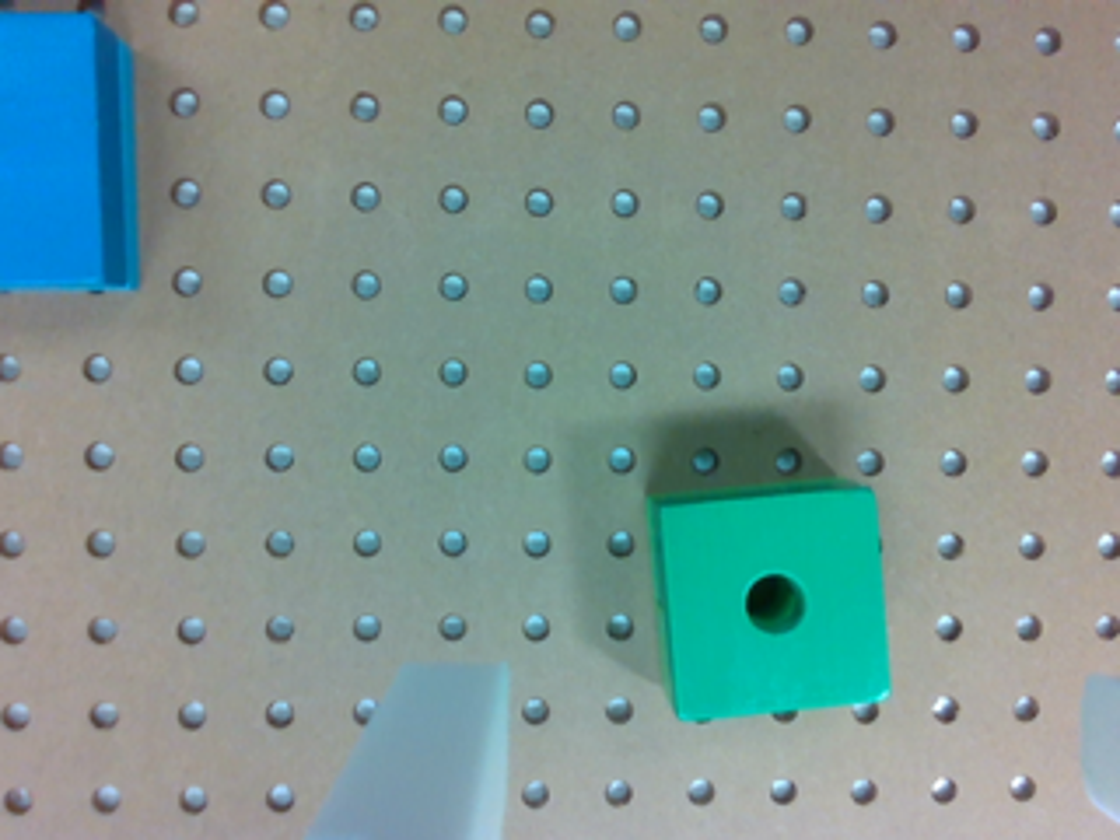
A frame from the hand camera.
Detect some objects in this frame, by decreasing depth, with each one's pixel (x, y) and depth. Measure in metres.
green cube block: [771, 600], 0.302 m
blue block: [68, 134], 0.274 m

